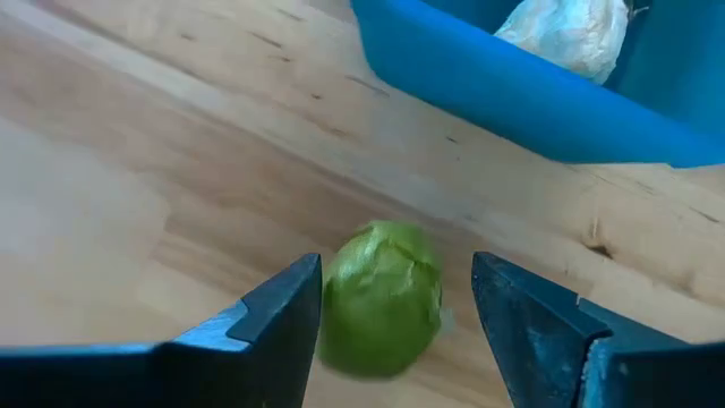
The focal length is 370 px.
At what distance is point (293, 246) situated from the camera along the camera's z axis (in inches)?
5.78

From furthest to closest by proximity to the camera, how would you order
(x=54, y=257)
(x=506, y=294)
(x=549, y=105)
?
(x=54, y=257)
(x=549, y=105)
(x=506, y=294)

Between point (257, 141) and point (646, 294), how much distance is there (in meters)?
0.176

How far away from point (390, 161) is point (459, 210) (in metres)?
0.035

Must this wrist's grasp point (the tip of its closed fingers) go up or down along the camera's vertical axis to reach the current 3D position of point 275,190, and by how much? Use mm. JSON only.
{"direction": "up", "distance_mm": 24}

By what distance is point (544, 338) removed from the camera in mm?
71

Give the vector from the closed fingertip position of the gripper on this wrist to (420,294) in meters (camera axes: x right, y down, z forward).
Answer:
(0.005, 0.009, 0.004)

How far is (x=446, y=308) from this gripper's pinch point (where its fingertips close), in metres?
0.052

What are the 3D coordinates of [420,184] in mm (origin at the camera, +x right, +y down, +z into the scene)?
(21, -9, 152)

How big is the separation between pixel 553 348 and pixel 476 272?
36mm

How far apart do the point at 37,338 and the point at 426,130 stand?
0.560ft

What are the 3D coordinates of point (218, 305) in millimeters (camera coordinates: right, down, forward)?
(-59, 39, 144)

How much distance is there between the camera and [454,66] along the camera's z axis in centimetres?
11.3

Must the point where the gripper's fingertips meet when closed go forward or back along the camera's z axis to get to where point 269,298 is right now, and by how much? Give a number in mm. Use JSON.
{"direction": "back", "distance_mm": 35}

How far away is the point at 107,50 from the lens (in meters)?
0.144

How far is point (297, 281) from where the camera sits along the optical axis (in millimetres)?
82

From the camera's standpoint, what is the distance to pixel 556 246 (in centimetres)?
15.5

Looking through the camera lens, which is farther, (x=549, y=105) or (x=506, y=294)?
(x=549, y=105)

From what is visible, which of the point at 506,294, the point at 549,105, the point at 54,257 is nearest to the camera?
the point at 506,294

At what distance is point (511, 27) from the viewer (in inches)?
4.99

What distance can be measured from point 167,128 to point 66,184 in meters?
0.044

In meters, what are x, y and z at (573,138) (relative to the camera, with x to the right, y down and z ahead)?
(0.071, -0.023, 0.127)

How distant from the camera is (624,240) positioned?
0.516 ft

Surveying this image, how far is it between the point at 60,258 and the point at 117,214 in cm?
2.7

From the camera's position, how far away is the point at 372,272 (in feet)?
0.369

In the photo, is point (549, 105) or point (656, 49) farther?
point (656, 49)
